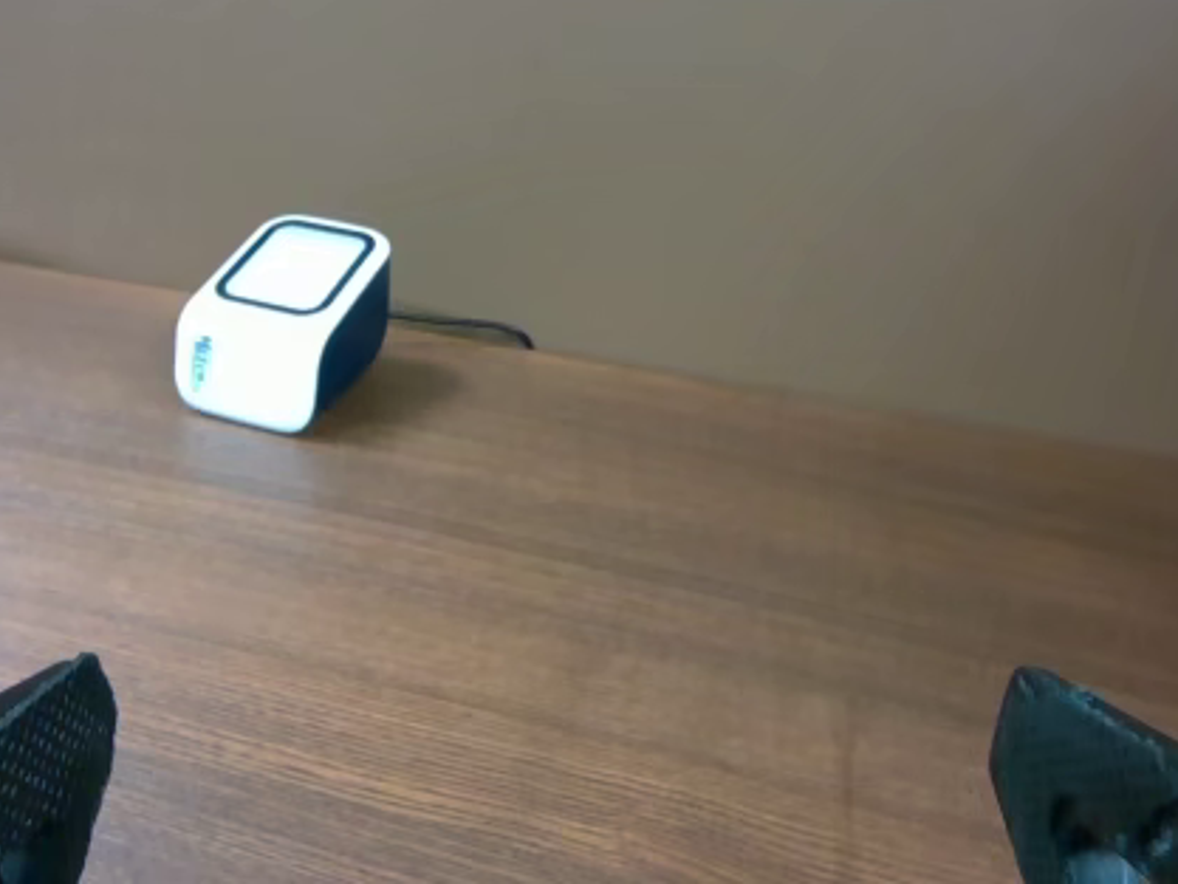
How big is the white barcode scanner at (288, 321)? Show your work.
Physical size ≈ 10.9 cm
Endpoints: (193, 298), (380, 344)
Size in pixels = √((380 - 193)² + (344 - 298)²) = 193 px
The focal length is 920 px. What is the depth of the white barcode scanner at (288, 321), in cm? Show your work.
Depth = focal length × physical size / size in pixels = 920 × 10.9 / 193 = 52.0 cm
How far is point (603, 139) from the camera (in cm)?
58.5
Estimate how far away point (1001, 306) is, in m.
0.580
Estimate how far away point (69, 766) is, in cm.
8.6
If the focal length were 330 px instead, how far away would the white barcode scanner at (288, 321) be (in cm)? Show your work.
Depth = focal length × physical size / size in pixels = 330 × 10.9 / 193 = 18.6 cm
